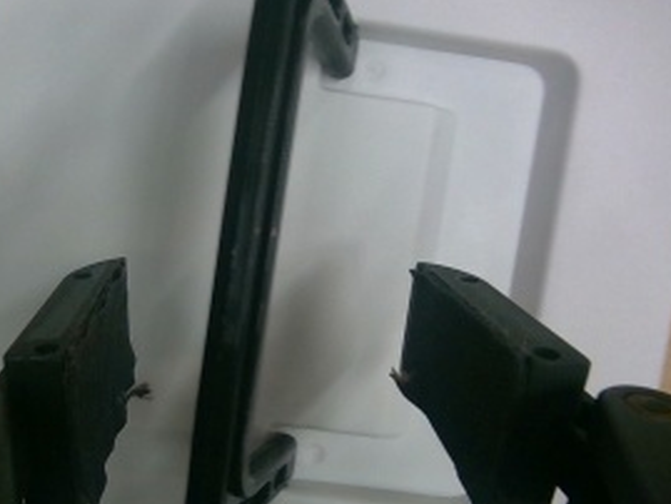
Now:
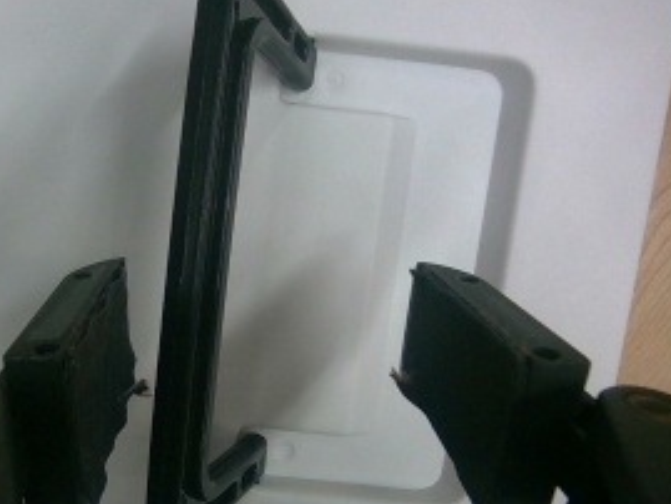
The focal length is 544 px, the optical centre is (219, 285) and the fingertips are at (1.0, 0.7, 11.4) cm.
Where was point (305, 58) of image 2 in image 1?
[349, 43]
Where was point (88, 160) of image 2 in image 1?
[117, 144]
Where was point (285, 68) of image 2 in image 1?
[331, 51]
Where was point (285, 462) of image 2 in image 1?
[314, 465]
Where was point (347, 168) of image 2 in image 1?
[386, 159]
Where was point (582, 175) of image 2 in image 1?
[624, 174]
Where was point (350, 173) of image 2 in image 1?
[389, 164]
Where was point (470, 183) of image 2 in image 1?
[510, 178]
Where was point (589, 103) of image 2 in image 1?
[633, 101]
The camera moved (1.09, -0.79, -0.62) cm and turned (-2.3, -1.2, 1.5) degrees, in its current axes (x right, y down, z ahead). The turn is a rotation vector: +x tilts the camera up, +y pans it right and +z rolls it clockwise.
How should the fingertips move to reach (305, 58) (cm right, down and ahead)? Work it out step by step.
Same point in image 1: (349, 43)
Lens distortion: small
Corrected for the turn = (349, 43) rotated by (2.3, 1.2, -1.5) degrees = (357, 11)
Disparity in x = 357 - 305 = 52 px
Pixels from centre = 357 - 219 = 138 px
Depth = (focal length · move right - pixels from centre · move ahead) / disparity = (544 · 1.09 - 138 · (-0.62)) / 52 = (592.96 - (-85.56)) / 52 = 678.52 / 52 = 13.0 cm
Right of the camera = (x - centre x) · depth / focal length = (305 - 219) · 13.0 / 544 = 2.1 cm
Down from the camera = (y - centre y) · depth / focal length = (58 - 285) · 13.0 / 544 = -5.4 cm
From the fingertips = (right, down, depth) - fingertips = (2.1, -5.4, 13.0) - (1.0, 0.7, 11.4) = (1.1, -6.1, 1.6) cm
Between the fingers? no
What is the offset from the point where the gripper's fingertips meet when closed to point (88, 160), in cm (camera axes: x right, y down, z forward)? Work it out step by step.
Same point in image 1: (117, 144)
Lens distortion: small
Corrected for the turn = (117, 144) rotated by (2.3, 1.2, -1.5) degrees = (124, 124)
Disparity in x = 124 - 88 = 36 px
Pixels from centre = 124 - 219 = -95 px
Depth = (focal length · move right - pixels from centre · move ahead) / disparity = (544 · 1.09 - (-95) · (-0.62)) / 36 = (592.96 - 58.9) / 36 = 534.06 / 36 = 14.8 cm
Right of the camera = (x - centre x) · depth / focal length = (88 - 219) · 14.8 / 544 = -3.6 cm
Down from the camera = (y - centre y) · depth / focal length = (160 - 285) · 14.8 / 544 = -3.4 cm
From the fingertips = (right, down, depth) - fingertips = (-3.6, -3.4, 14.8) - (1.0, 0.7, 11.4) = (-4.6, -4.1, 3.4) cm
Between the fingers? no
